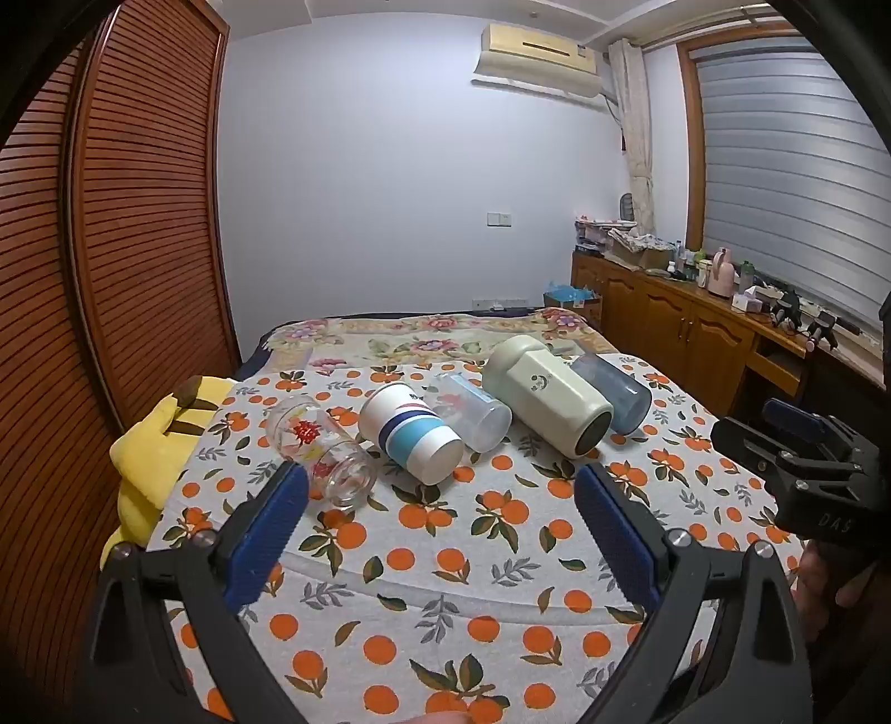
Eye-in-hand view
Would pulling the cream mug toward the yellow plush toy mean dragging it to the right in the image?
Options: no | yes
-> no
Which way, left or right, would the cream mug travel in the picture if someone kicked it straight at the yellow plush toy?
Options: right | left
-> left
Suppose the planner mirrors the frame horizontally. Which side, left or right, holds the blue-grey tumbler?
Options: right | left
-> left
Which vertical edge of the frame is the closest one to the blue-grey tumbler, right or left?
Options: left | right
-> right
